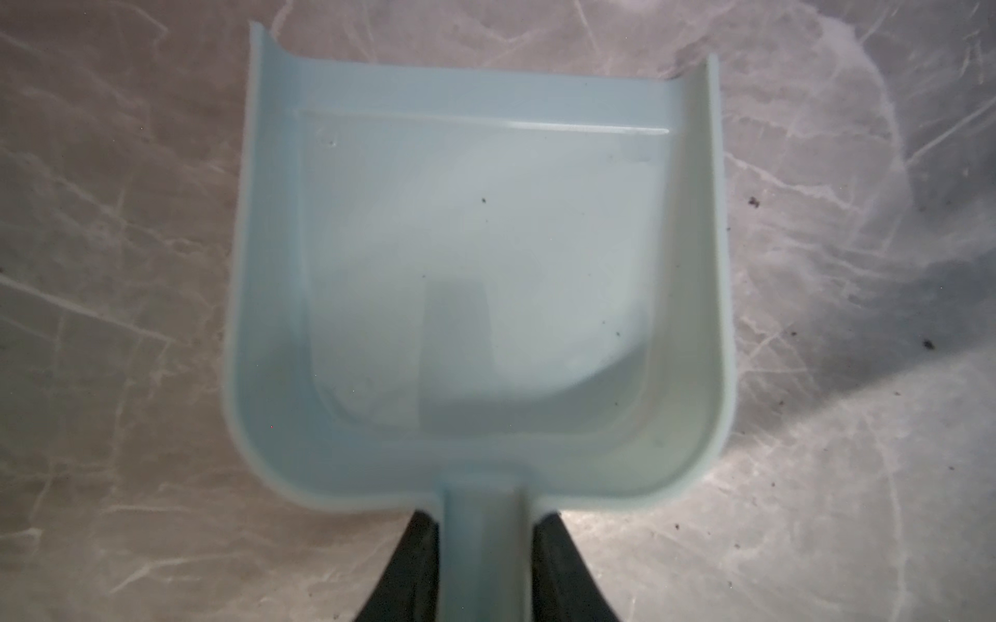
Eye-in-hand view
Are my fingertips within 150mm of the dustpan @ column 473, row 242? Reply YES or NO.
YES
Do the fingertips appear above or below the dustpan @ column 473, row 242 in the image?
below
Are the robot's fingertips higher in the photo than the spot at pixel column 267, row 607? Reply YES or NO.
YES
